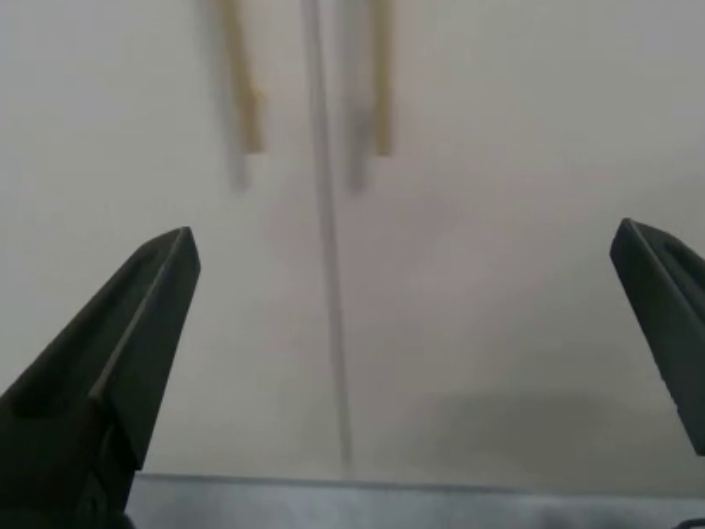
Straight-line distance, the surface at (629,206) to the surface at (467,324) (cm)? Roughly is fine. 16 cm
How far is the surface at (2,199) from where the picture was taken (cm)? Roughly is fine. 42 cm
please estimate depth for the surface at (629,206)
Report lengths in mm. 391 mm
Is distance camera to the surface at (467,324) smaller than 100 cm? Yes
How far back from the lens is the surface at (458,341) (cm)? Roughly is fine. 50 cm
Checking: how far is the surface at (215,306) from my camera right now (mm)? 485 mm
